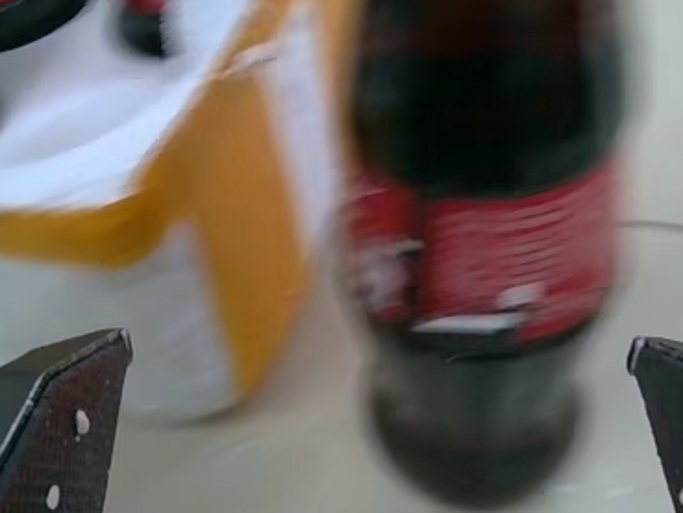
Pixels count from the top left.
**how about the surface at <515, 228>, is it farther than 170 millimeters from the camera
Return a boolean.**
False

**how about the surface at <489, 230>, is it farther than 300 millimeters from the camera
Return a boolean.**
False

**how about the surface at <472, 291>, is it farther than 81 millimeters from the camera
Return a boolean.**
True

**how about the surface at <156, 128>, is it farther than 300 millimeters from the camera
Return a boolean.**
False

**how about the surface at <548, 497>, is it farther than 300 millimeters from the camera
Return a boolean.**
False

